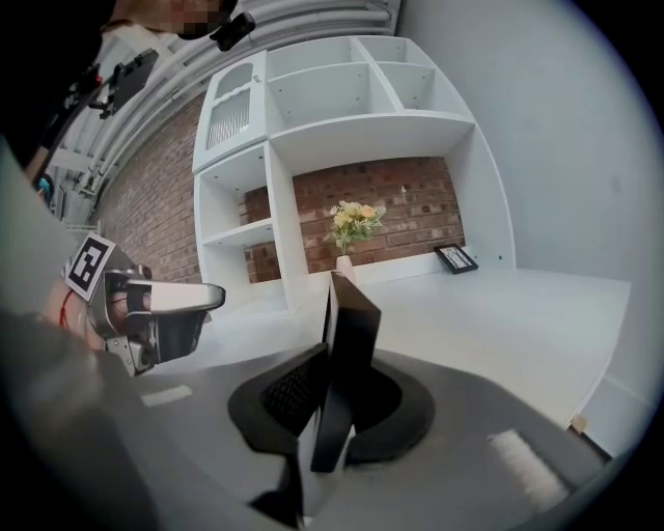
Query: How much distance separates the camera from the spot at pixel <441, 283>?
Options: 41 cm | 80 cm
Result: 41 cm
Query: 100 cm — is the spot at pixel <427, 145> closer than that to the camera?
Options: No | Yes
Result: Yes
Query: Is the spot at pixel <466, 282> less than 20 cm out from the lens?
Options: Yes | No
Result: No
